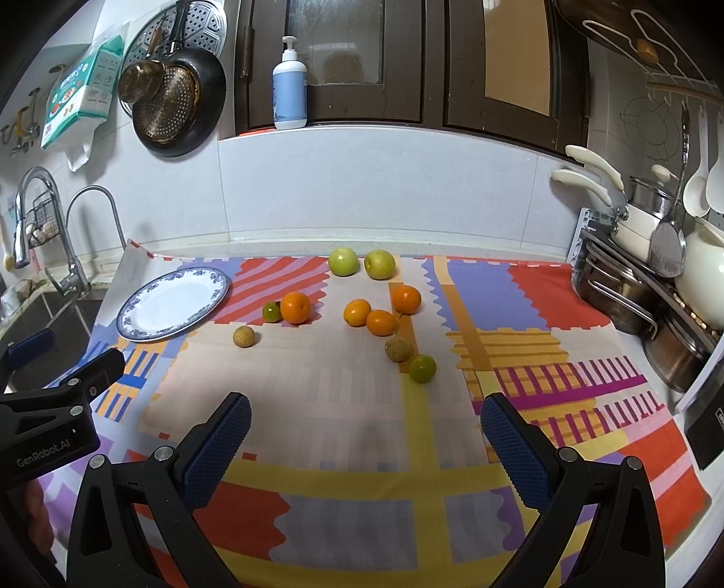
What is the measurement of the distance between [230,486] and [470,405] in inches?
9.29

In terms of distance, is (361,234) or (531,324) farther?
(361,234)

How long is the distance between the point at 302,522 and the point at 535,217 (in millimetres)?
594

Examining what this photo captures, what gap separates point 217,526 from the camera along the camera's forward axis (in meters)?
0.145

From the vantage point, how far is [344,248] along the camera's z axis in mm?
455

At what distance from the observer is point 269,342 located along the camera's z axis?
0.327m

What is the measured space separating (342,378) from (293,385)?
5.2 cm

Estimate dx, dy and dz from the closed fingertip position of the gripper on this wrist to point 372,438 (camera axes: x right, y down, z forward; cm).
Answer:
(0.4, 7.5, 9.9)

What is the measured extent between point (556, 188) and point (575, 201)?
0.206 ft

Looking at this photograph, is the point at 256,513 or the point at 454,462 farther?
the point at 454,462

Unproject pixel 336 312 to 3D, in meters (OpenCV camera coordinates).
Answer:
(-0.041, 0.002, 0.381)

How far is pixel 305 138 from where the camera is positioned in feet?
1.289

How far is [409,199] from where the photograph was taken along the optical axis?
1.498 ft

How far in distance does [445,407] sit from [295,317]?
0.207 m

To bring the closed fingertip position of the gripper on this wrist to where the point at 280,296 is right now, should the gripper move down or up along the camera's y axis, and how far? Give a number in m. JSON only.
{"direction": "up", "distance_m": 0.059}

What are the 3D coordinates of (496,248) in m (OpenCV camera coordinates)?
(0.252, -0.122, 0.493)

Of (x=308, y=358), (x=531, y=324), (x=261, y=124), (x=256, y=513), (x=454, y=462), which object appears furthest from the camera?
(x=261, y=124)

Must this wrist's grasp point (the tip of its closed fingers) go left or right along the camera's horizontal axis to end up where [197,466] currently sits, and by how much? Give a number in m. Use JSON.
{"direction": "left", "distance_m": 0.050}

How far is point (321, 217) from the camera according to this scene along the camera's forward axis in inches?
18.86

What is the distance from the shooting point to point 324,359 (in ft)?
1.009

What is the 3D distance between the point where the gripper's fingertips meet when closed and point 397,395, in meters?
0.152

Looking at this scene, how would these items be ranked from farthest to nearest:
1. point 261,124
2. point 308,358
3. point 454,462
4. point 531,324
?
1. point 261,124
2. point 531,324
3. point 308,358
4. point 454,462

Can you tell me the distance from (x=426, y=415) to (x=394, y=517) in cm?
10.4

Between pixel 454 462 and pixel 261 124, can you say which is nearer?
pixel 454 462

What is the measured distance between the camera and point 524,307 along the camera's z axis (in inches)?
15.88

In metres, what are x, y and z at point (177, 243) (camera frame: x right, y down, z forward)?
(-0.410, -0.147, 0.494)

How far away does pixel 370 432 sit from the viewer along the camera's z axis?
234 millimetres
